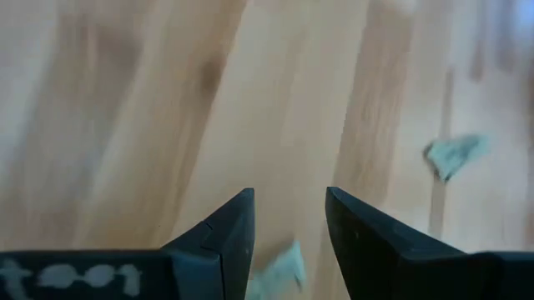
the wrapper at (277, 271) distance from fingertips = 68 millimeters
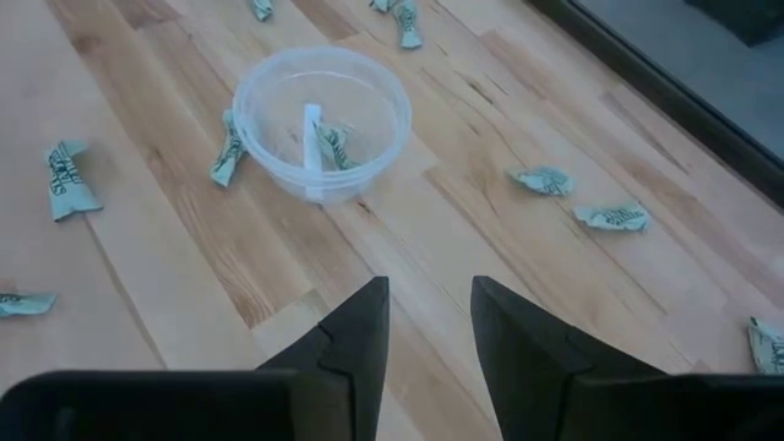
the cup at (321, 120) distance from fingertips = 222 millimeters
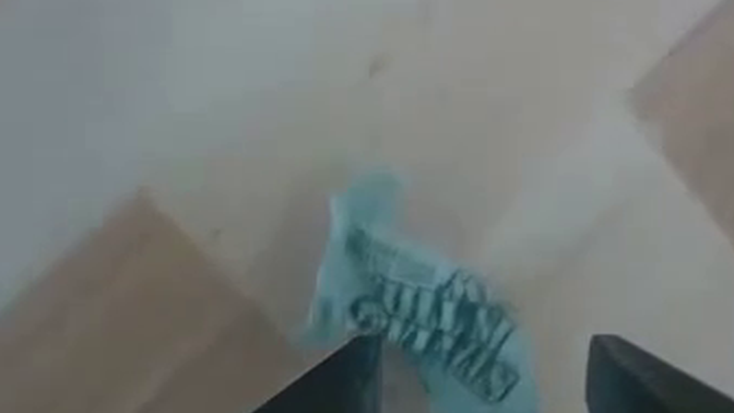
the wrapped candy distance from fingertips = 11 millimeters
